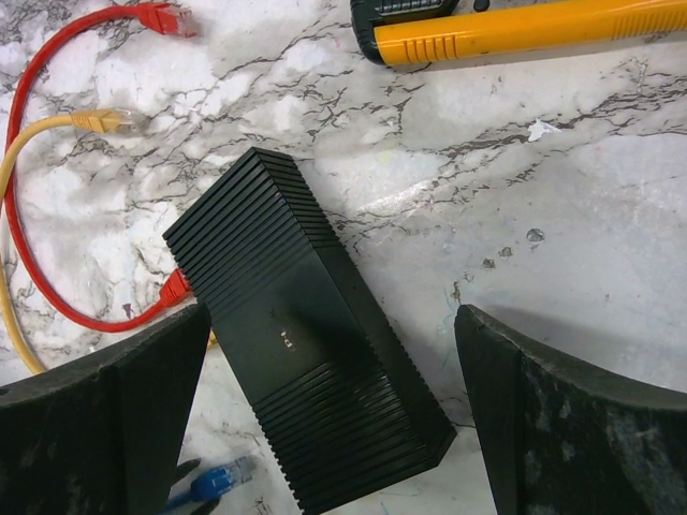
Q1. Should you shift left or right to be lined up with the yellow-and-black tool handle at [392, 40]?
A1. right

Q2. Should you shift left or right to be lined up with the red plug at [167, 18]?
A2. left

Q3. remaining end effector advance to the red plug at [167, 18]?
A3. 0.144 meters

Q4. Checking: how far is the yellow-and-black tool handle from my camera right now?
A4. 0.154 meters

